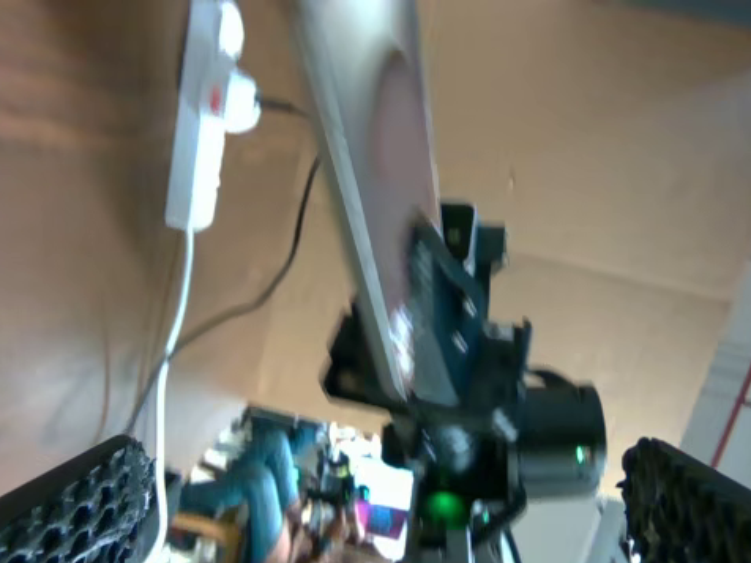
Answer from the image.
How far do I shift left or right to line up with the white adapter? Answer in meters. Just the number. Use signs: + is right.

-0.152

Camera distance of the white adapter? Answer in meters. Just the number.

0.449

